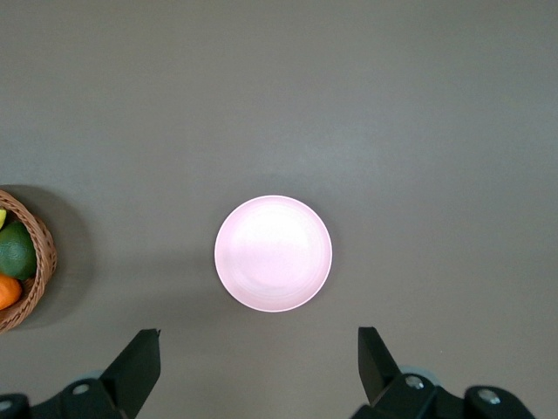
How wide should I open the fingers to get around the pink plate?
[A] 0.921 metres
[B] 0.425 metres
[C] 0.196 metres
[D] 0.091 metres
C
